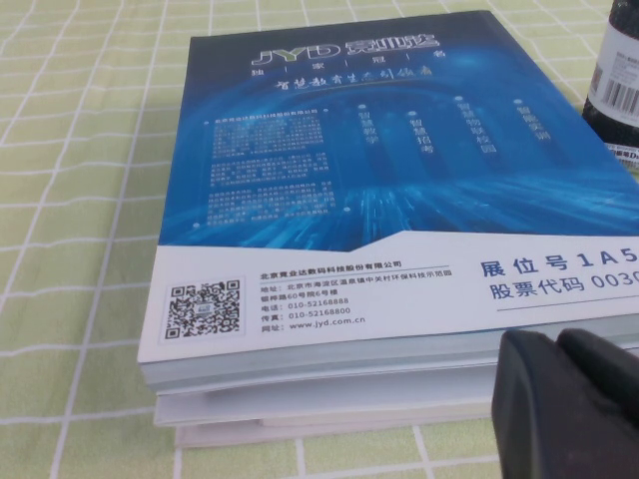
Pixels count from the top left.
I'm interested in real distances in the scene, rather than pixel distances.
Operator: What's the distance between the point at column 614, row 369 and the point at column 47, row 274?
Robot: 305 mm
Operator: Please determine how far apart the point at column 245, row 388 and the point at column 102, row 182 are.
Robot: 215 mm
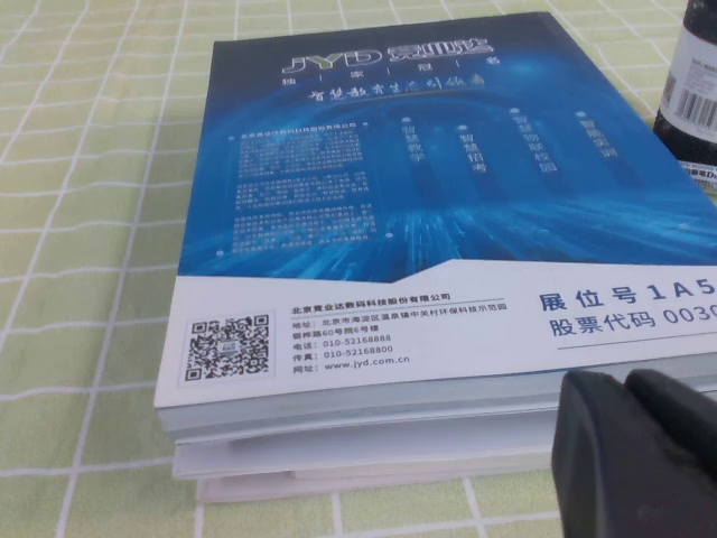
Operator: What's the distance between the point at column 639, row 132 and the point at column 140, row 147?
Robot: 305 mm
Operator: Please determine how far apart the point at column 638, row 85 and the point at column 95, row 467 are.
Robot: 443 mm
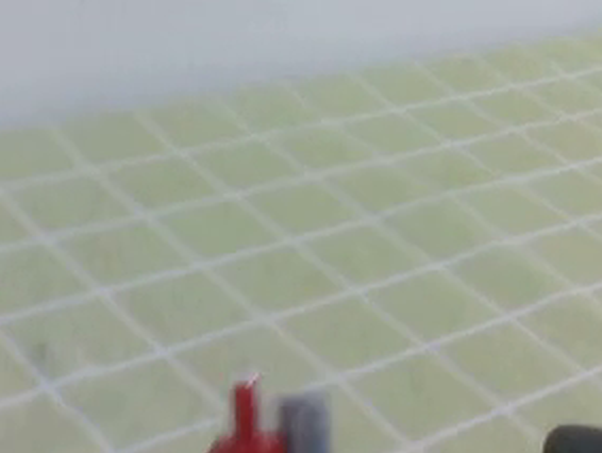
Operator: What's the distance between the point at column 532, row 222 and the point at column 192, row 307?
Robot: 189 mm
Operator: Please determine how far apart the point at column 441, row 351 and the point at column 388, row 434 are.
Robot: 60 mm
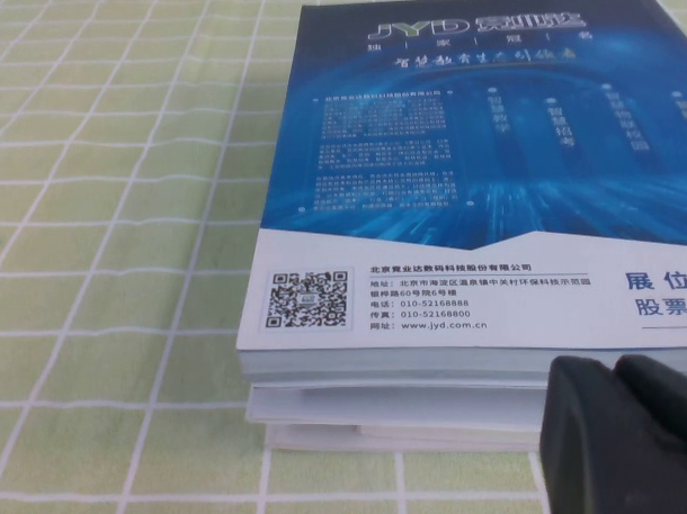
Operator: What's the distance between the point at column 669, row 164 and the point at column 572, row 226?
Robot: 60 mm
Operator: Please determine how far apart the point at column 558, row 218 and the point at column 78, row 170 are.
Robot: 284 mm
